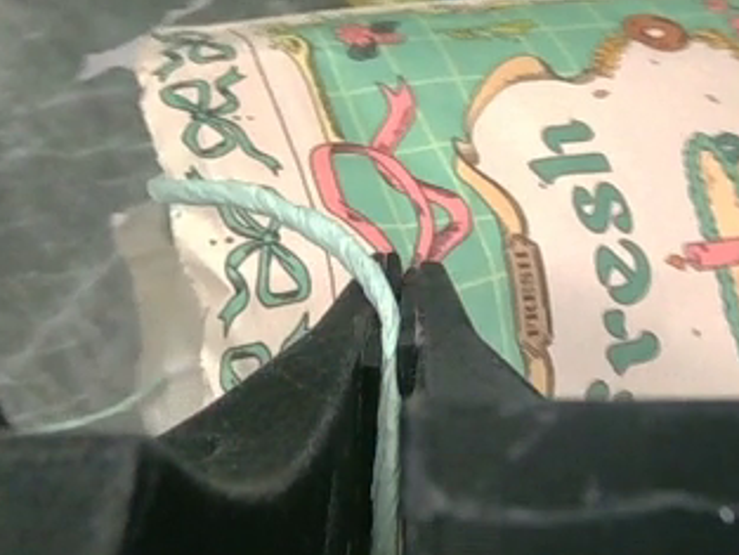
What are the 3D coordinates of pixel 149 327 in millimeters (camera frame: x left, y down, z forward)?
(93, 20, 411)

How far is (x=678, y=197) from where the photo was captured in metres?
0.25

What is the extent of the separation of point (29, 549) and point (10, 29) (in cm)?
46.2

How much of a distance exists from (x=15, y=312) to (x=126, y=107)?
104 mm

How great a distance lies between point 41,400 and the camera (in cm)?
41.8

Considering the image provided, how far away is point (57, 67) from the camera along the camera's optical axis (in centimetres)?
44.2

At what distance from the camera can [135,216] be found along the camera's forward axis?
41.4 centimetres

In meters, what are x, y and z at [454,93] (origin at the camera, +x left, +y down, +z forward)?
(-0.023, -0.049, 0.242)

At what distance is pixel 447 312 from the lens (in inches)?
4.74

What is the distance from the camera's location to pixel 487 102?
24.3 cm

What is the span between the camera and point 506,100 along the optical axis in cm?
24.5

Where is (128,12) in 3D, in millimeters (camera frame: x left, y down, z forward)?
(116, -127, 445)

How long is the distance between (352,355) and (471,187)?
5.30 inches

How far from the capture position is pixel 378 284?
129 mm

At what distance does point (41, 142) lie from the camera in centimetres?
43.7
